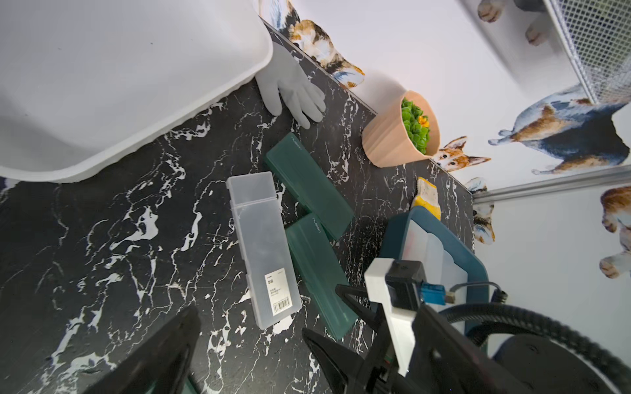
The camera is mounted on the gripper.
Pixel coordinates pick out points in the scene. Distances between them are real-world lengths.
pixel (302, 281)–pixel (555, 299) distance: 72 cm.
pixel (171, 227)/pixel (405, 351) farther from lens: Pixel (171, 227).
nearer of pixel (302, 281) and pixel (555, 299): Pixel (302, 281).
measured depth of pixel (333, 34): 48 cm.
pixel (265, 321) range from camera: 32 cm.
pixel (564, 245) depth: 62 cm.
